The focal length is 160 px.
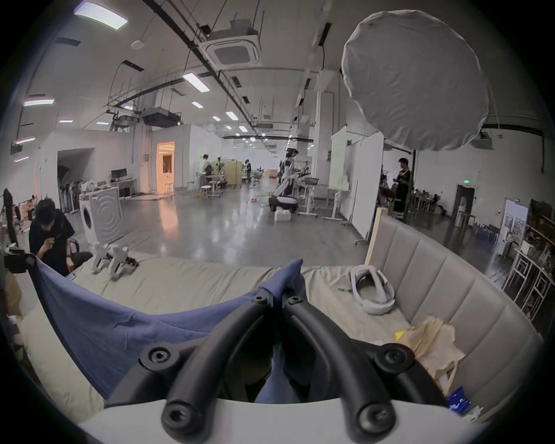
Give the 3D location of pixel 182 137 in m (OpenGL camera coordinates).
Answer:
(-3.943, 3.538, -5.488)

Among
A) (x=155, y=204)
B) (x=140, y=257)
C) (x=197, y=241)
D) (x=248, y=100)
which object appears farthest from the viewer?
(x=248, y=100)

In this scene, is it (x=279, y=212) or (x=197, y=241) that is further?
(x=279, y=212)

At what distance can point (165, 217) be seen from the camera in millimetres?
3152

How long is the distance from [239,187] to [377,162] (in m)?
5.525

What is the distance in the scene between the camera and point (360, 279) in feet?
2.364

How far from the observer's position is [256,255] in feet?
6.585

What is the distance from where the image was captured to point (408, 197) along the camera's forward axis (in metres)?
0.970

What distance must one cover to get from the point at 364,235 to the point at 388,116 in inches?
85.00

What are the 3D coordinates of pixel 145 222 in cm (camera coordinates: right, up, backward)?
(-276.9, -0.3, -272.7)

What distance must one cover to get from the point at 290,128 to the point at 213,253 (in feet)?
21.140

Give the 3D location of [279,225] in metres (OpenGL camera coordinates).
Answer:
(0.041, -0.057, -3.105)

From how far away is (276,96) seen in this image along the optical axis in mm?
5581

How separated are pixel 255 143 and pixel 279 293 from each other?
7.170 m

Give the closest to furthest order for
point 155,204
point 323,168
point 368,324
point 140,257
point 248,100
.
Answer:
point 368,324
point 140,257
point 155,204
point 323,168
point 248,100

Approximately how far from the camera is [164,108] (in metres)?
4.560

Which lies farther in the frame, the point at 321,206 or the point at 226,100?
the point at 226,100

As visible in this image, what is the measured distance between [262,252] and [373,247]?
1.477m

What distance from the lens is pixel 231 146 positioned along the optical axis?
6.370 metres

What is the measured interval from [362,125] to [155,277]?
24.816ft

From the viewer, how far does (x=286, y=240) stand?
2.494 m

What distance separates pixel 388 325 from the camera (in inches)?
19.17

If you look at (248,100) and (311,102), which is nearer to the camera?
(311,102)
